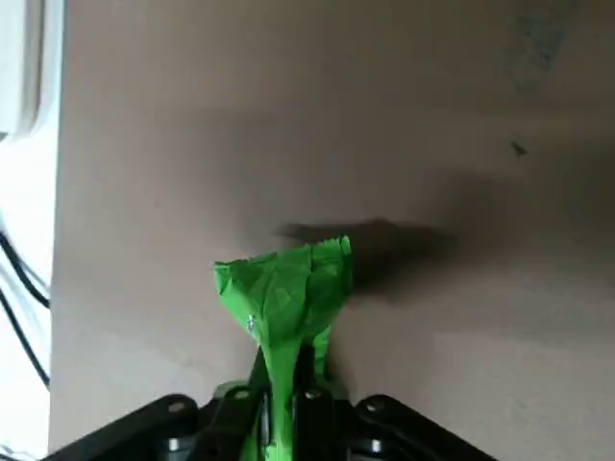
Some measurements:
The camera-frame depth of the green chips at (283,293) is 12.7 cm.
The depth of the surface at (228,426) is 9.0 cm.
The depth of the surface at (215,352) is 20.0 cm.
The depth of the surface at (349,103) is 16.2 cm.
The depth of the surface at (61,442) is 25.4 cm.
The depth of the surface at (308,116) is 17.0 cm.
